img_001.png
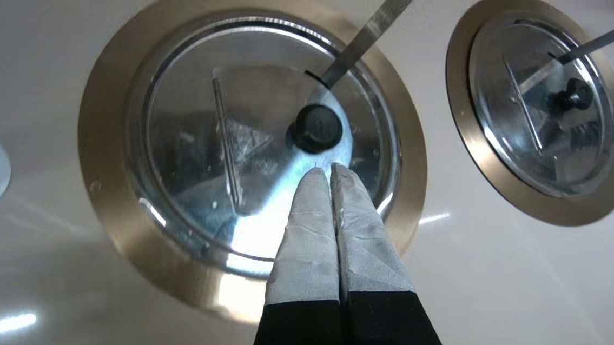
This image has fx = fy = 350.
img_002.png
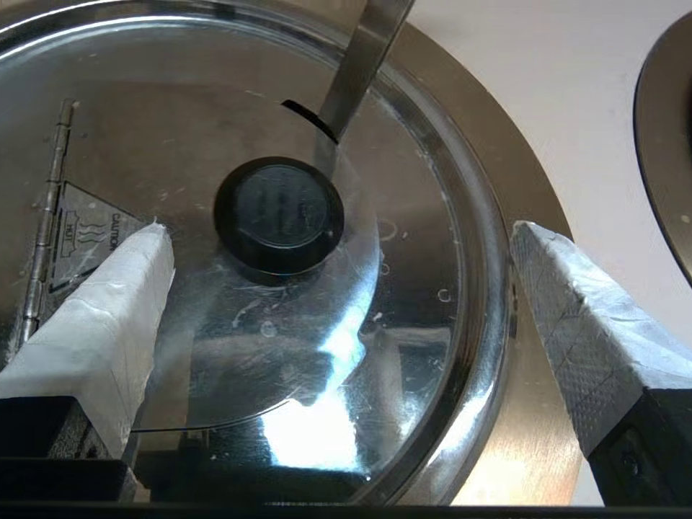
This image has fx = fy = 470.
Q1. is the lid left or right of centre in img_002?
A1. Left.

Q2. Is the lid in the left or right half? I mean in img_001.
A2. Right.

